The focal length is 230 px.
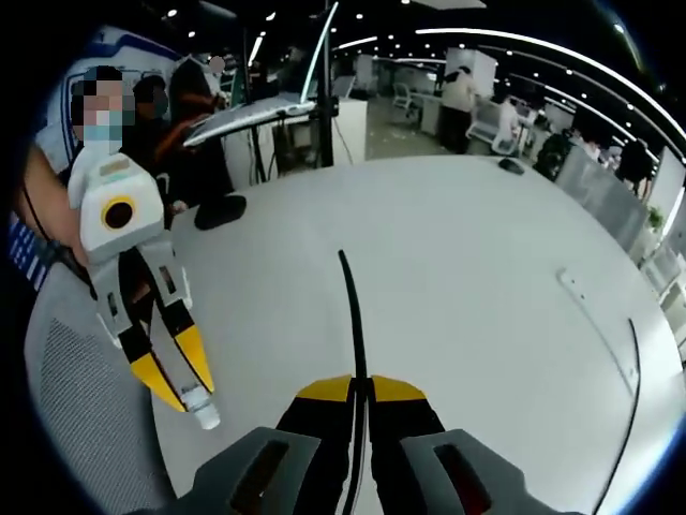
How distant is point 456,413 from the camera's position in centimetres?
15.3

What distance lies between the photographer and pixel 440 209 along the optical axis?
364mm

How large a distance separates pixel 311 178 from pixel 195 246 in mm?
258

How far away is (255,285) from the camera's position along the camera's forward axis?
0.806 feet

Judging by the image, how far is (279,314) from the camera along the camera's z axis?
0.222m

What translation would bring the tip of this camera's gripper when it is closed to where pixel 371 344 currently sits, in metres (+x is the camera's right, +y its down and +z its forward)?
(0.013, 0.012, 0.078)

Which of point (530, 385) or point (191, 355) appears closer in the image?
point (191, 355)

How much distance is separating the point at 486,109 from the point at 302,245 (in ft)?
9.212

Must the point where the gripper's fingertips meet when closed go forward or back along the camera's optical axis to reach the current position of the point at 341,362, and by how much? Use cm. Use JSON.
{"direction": "forward", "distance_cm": 6.5}

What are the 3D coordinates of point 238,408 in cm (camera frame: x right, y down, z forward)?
(-10.1, 12.5, 15.2)

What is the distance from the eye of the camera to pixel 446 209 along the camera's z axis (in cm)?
36.5

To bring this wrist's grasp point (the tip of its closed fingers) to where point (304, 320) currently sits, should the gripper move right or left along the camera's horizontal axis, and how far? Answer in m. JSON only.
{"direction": "left", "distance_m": 0.052}

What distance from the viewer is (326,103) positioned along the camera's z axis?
0.441 meters

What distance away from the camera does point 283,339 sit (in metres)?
0.203

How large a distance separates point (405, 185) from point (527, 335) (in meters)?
0.341

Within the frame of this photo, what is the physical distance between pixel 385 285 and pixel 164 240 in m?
0.225

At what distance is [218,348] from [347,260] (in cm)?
18.1

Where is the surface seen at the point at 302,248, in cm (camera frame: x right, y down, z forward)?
(-6.6, -2.4, 29.0)

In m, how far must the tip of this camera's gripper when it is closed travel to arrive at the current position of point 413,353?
0.090

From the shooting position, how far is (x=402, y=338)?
0.207m

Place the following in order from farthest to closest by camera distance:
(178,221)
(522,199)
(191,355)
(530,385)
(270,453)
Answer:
(522,199), (178,221), (530,385), (191,355), (270,453)

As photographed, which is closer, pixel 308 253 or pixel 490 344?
pixel 490 344

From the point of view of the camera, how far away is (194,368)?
11.4cm

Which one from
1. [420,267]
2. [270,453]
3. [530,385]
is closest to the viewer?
[270,453]

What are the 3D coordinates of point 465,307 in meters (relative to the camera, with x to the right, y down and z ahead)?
(0.127, 0.046, 0.231)

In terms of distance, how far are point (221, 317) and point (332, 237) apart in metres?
0.176
